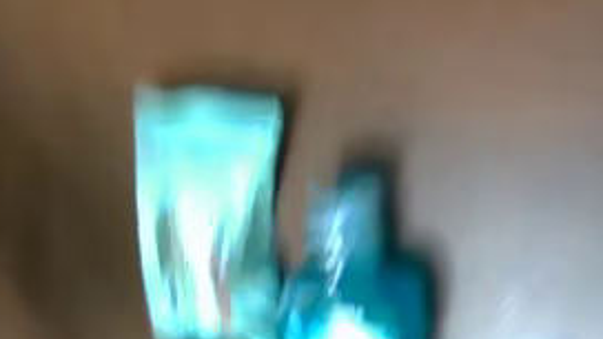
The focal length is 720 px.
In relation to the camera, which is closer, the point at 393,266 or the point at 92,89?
the point at 393,266

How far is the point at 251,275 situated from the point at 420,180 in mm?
88

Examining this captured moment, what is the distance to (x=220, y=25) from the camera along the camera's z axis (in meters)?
0.329

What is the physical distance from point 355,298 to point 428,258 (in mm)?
41

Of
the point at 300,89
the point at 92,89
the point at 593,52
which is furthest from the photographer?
the point at 92,89

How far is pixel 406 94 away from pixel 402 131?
0.054 feet

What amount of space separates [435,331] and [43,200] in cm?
22.7

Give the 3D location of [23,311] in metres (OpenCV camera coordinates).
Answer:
(-0.159, 0.083, 0.451)

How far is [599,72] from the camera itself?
0.827 ft

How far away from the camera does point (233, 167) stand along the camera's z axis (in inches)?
12.24

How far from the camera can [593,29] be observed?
0.249m

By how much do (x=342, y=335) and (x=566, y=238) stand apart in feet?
0.322

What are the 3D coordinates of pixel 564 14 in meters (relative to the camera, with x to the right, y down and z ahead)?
(0.096, -0.057, 0.253)

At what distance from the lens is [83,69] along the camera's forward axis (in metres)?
0.376

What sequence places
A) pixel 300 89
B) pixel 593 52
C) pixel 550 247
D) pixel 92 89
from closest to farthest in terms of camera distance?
pixel 593 52 → pixel 550 247 → pixel 300 89 → pixel 92 89

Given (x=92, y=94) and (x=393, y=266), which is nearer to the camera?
(x=393, y=266)

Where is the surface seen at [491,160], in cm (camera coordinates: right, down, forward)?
(7.7, -0.4, 28.4)

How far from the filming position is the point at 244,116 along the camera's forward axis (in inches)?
12.26

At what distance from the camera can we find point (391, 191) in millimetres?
309

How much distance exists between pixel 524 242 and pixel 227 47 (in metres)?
0.156

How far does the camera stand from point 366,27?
294 mm

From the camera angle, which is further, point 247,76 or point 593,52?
point 247,76

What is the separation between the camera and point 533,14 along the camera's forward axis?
0.848 ft
